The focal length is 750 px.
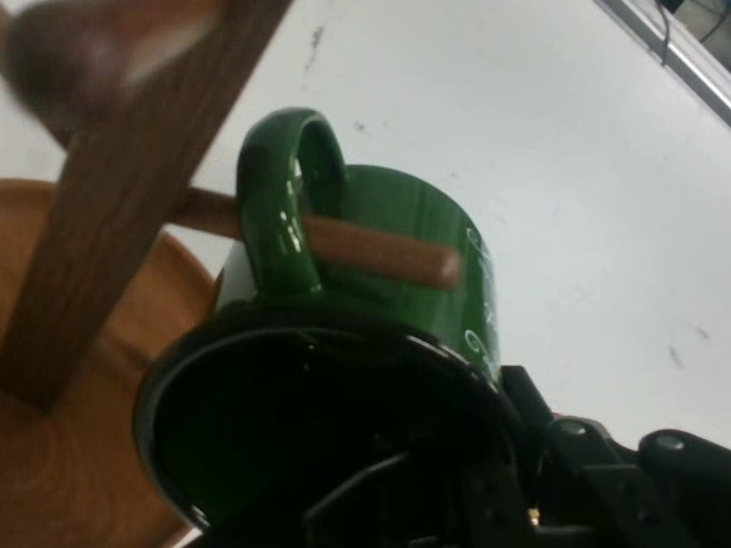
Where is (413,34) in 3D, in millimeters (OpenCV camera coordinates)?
(30, -151, 475)

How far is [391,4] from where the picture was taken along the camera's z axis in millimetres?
479

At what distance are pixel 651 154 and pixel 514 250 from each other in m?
0.189

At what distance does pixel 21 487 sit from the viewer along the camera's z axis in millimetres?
244

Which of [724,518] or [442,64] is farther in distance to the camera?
[442,64]

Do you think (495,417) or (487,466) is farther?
(495,417)

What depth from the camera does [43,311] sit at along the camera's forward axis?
0.670 ft

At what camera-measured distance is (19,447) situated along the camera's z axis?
25.0 cm

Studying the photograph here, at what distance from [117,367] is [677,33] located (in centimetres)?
70.3

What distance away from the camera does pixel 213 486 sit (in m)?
0.176

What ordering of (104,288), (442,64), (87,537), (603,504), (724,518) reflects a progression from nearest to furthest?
(603,504) < (724,518) < (104,288) < (87,537) < (442,64)

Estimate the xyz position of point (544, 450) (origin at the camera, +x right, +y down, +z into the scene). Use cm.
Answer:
(3.2, 3.2, 13.8)

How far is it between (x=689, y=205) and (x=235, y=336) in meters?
0.485

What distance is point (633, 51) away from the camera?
612mm

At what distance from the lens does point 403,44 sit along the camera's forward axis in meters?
0.466

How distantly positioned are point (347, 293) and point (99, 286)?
7.5cm

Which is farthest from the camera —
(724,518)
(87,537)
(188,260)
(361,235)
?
(188,260)

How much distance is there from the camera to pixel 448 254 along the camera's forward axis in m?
0.155

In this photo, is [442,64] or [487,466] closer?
[487,466]

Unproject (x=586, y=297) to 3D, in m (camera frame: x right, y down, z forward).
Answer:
(0.129, 0.014, 0.443)

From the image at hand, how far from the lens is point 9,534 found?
23.7 centimetres

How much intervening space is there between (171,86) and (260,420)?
85 millimetres

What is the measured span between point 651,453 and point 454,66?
15.11 inches
